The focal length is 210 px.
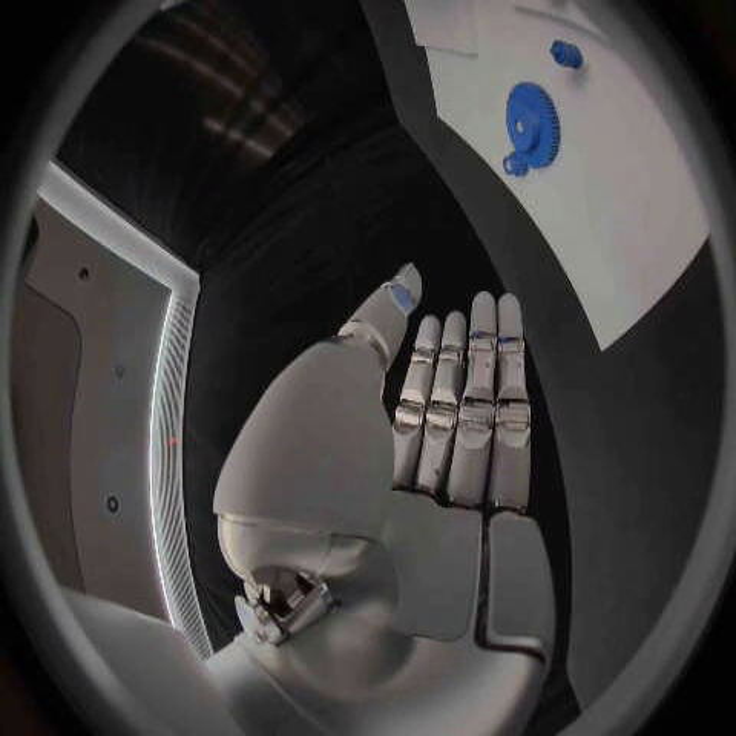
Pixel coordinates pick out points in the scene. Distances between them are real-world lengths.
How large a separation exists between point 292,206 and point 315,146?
14.58 inches

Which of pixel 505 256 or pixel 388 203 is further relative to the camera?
pixel 388 203

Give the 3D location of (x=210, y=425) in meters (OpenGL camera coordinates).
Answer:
(-1.056, -0.303, -1.121)

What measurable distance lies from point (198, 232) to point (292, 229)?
36.39 inches

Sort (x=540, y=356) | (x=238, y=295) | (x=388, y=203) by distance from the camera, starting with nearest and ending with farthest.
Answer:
(x=540, y=356), (x=388, y=203), (x=238, y=295)

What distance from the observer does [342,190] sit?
1.001 meters

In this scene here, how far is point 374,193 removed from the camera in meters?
0.917

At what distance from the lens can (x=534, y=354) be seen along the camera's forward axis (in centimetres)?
26.7

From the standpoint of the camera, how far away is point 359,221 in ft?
3.026

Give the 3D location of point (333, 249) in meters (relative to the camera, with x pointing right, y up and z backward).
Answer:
(-0.180, 0.469, -0.950)

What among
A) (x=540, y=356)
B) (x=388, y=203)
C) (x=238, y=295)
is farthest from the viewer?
(x=238, y=295)

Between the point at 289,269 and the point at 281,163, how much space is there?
0.685 m

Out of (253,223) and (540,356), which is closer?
(540,356)

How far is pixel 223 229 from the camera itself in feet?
4.177

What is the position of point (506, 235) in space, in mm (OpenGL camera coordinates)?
(200, 156, -243)

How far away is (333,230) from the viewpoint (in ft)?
3.188

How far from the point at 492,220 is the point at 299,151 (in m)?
1.398

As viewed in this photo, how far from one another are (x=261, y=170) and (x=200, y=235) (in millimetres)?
690

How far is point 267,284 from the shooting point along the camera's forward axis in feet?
3.597

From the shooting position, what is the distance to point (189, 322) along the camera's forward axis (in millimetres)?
1308

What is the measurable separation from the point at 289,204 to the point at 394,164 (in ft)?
2.353

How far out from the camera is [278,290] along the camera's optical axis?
3.452 ft
